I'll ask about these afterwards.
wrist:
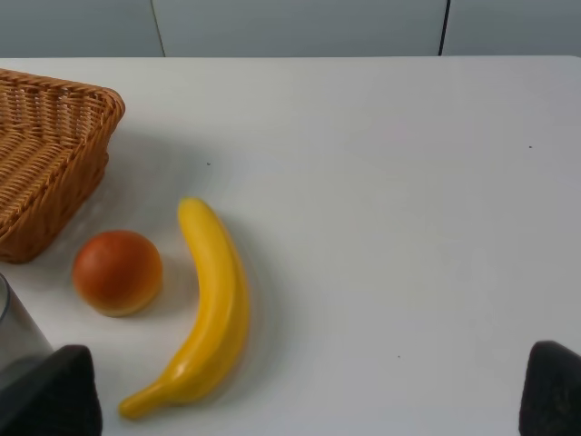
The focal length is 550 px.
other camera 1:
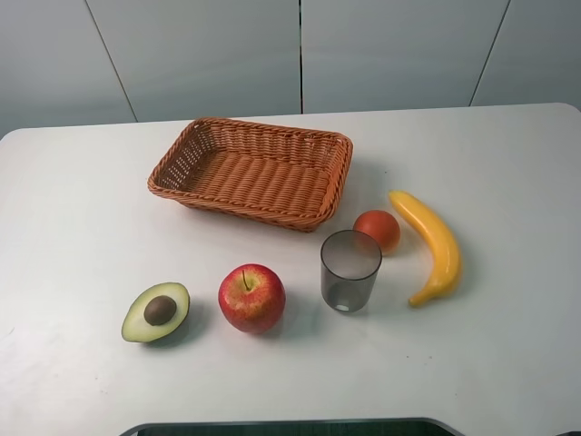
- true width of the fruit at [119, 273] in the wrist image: 6.6 centimetres
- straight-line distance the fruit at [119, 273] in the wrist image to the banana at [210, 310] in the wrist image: 7.5 centimetres
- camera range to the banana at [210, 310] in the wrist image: 38.5 centimetres
